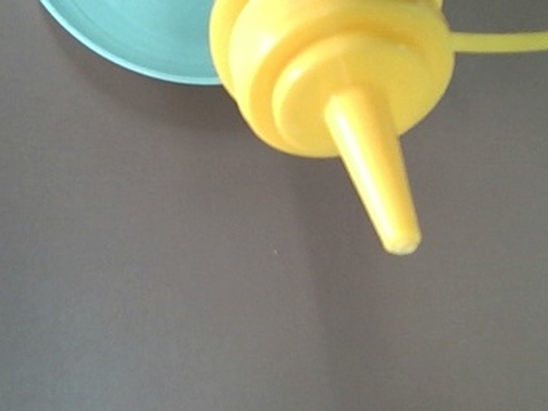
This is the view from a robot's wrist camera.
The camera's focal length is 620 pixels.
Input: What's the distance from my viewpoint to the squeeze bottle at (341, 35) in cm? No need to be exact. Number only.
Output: 10
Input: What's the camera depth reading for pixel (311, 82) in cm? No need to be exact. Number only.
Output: 10
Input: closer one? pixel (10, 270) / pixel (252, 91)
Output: pixel (252, 91)
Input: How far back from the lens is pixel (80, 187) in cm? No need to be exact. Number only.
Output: 32
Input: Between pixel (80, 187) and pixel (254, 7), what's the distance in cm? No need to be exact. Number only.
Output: 24
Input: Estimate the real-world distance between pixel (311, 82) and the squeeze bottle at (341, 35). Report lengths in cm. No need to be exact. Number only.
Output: 1
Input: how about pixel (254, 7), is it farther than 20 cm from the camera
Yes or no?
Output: no
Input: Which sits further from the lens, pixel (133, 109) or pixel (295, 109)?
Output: pixel (133, 109)
